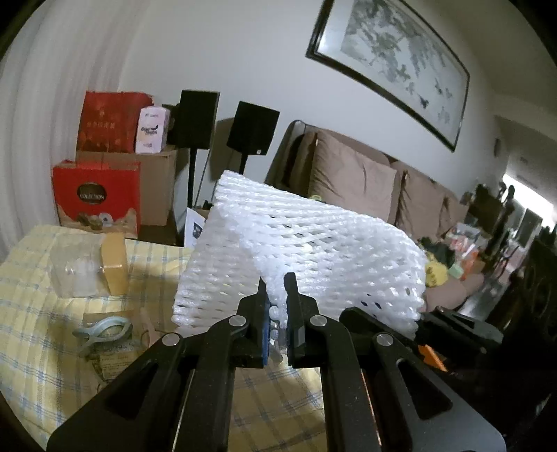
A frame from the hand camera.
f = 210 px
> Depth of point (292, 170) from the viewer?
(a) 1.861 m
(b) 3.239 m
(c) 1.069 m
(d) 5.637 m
c
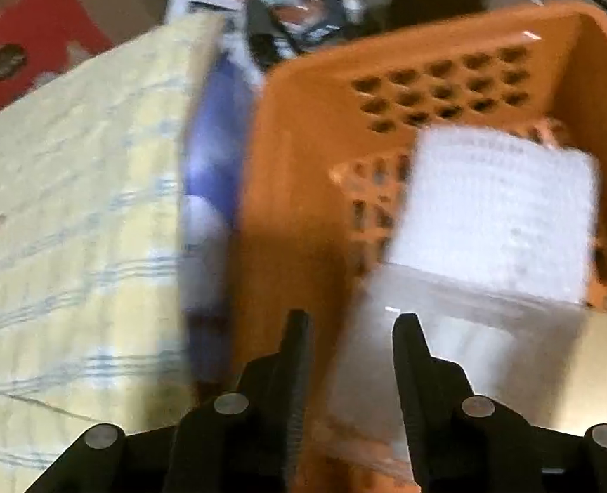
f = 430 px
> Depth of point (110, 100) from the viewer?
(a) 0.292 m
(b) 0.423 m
a
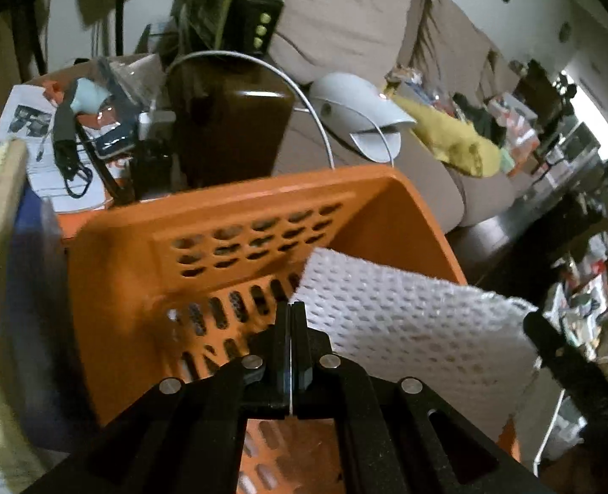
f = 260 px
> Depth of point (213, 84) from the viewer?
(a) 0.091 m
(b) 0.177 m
b
